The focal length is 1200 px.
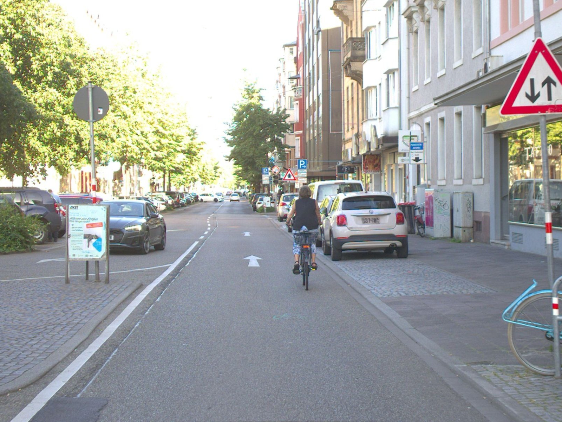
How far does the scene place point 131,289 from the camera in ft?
61.2

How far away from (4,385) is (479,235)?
25296mm

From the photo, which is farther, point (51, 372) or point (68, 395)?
point (51, 372)

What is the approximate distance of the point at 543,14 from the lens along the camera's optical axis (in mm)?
26737

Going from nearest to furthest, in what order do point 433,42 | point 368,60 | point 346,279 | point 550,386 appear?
point 550,386, point 346,279, point 433,42, point 368,60

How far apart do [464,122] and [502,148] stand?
5.43m

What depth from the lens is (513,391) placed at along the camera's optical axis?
31.6 feet

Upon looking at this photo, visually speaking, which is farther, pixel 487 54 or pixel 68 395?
pixel 487 54

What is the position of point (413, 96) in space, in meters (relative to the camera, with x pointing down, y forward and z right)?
(-4.41, 46.85, 5.16)

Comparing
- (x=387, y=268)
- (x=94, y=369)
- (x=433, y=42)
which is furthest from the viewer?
(x=433, y=42)

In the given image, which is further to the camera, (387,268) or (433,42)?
(433,42)

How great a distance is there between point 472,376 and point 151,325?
16.0ft

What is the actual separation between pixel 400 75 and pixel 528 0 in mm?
21148

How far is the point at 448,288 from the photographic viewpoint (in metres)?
19.4

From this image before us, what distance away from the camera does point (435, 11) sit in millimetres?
42251

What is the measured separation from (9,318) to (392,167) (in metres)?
41.9

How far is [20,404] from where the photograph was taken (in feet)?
29.3

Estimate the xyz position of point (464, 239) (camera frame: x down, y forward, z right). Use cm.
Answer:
(80, 3453, 527)

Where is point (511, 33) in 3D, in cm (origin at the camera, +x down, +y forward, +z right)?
(-439, 2994, 575)

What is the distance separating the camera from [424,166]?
45854mm

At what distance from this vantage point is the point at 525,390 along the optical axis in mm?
9686

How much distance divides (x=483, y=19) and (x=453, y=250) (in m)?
7.22

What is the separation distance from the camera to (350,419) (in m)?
8.39
